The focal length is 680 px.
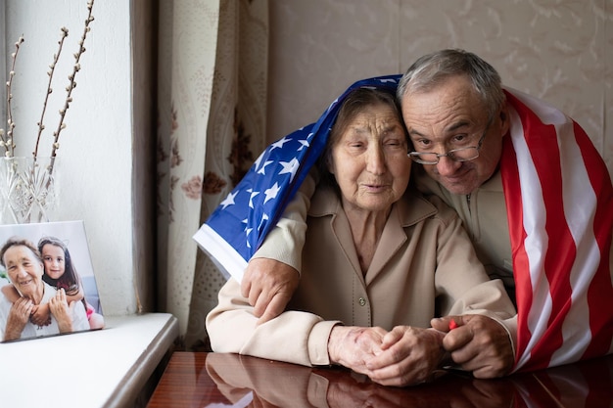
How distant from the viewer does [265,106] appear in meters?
2.16

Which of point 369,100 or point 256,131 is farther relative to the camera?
point 256,131

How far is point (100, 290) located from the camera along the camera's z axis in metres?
1.76

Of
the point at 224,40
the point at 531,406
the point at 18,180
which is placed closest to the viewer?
the point at 531,406

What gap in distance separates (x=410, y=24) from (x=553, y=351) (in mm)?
1183

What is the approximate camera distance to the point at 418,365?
1.29 metres

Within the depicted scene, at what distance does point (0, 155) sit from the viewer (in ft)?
5.56

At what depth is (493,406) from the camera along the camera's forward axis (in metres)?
1.17

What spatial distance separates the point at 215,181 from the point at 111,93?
0.41 meters

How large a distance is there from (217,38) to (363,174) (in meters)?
0.61

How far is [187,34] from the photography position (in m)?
1.88

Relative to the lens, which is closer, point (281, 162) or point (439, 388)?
point (439, 388)

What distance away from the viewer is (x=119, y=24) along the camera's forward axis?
169 centimetres

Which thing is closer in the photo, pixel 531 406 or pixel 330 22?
pixel 531 406

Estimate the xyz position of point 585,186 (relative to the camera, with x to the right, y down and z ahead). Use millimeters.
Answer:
(634, -40, 1560)

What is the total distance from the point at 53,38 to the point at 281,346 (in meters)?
0.94

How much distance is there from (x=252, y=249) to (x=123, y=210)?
0.38m

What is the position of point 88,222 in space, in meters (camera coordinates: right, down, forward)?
(-0.55, 0.05, 1.72)

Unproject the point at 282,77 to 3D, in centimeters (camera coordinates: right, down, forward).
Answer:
(-8, -41, 220)

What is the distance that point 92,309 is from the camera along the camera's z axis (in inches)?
62.2

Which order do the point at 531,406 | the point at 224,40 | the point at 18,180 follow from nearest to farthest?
the point at 531,406 → the point at 18,180 → the point at 224,40

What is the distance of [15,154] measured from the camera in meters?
1.69

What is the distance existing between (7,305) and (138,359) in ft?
1.02
